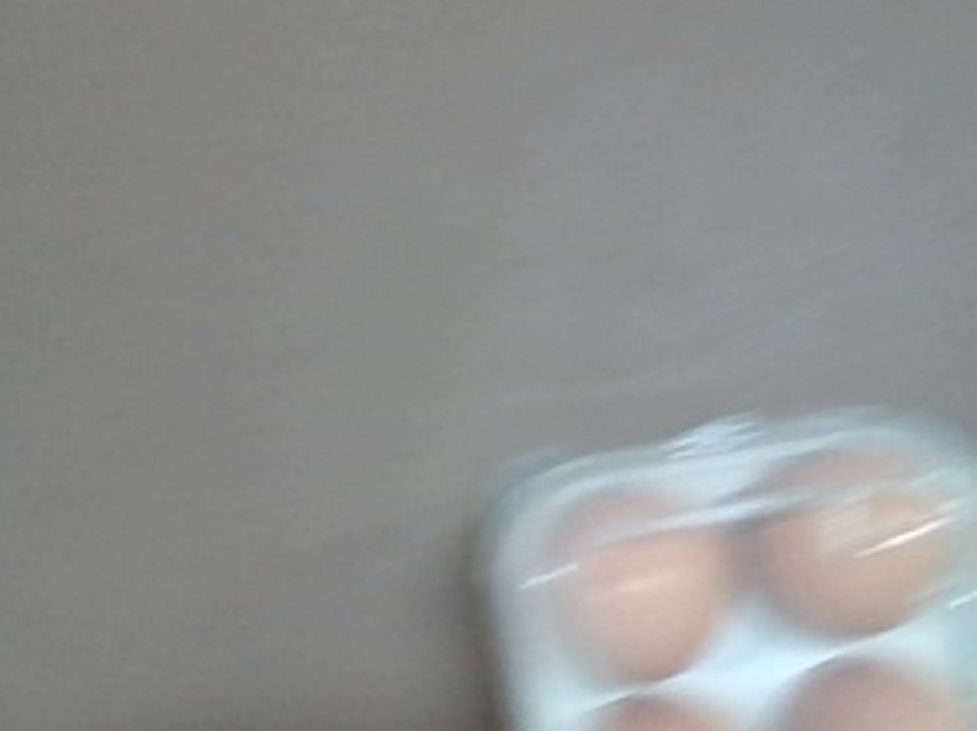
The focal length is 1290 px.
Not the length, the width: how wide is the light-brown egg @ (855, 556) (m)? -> 0.038
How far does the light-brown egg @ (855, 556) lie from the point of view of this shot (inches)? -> 10.0
